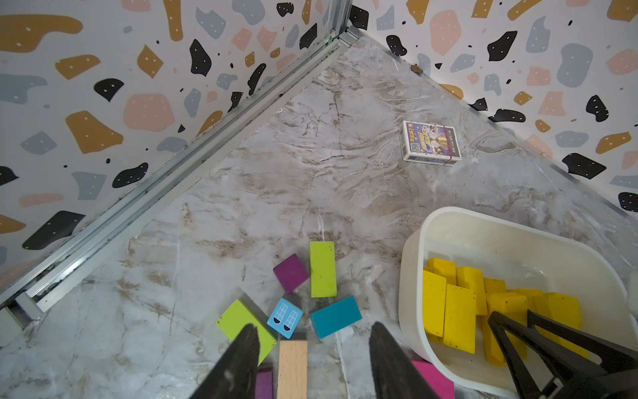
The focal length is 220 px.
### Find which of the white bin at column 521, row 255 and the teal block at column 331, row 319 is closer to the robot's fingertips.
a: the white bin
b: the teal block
b: the teal block

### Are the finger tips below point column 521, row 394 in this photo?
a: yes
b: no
b: no

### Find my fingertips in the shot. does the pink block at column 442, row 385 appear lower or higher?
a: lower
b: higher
a: lower

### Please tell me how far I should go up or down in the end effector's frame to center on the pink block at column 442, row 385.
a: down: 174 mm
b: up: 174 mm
a: down: 174 mm

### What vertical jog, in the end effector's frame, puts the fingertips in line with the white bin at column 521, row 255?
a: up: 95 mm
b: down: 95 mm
b: down: 95 mm

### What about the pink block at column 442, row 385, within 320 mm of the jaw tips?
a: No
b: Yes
b: Yes

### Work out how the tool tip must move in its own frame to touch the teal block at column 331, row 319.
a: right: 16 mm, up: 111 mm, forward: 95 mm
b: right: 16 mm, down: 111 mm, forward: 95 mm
b: right: 16 mm, down: 111 mm, forward: 95 mm

